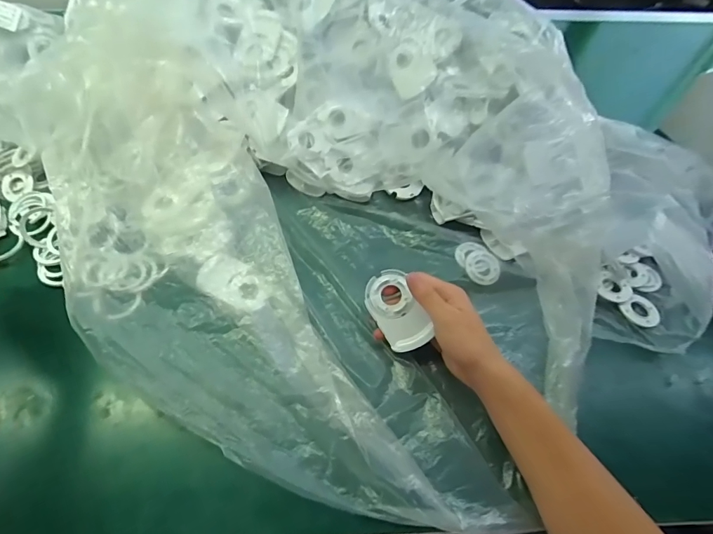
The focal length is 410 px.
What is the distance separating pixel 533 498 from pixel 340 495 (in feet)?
0.560

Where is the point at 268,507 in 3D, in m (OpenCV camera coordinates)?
(-0.082, 0.222, 0.373)

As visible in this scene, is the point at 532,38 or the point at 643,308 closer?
the point at 643,308

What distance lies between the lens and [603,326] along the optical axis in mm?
499

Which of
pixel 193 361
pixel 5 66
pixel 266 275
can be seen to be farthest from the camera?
pixel 5 66

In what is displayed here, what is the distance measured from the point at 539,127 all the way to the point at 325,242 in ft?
0.916

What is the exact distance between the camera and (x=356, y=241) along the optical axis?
1.762 ft

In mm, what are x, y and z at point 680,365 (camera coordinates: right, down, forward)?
(359, 110, 493)

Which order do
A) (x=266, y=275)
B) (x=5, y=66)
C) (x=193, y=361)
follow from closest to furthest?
(x=193, y=361) → (x=266, y=275) → (x=5, y=66)

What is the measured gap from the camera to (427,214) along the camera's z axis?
1.890 ft

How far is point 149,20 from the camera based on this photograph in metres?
0.511

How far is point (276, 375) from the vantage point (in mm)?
417

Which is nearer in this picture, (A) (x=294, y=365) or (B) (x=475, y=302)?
(A) (x=294, y=365)

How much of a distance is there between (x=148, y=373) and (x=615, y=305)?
51.9 centimetres

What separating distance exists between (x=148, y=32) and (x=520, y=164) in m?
0.505

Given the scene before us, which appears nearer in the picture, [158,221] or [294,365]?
[294,365]

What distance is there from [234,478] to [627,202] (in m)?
0.560

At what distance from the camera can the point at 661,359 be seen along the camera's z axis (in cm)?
49.5

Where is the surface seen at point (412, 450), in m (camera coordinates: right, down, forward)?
(0.052, 0.174, 0.396)

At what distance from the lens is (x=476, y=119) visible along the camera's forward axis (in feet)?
1.826

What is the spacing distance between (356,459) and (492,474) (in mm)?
132

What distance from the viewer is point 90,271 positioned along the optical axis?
45.6 centimetres

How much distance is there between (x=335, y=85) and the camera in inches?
23.38
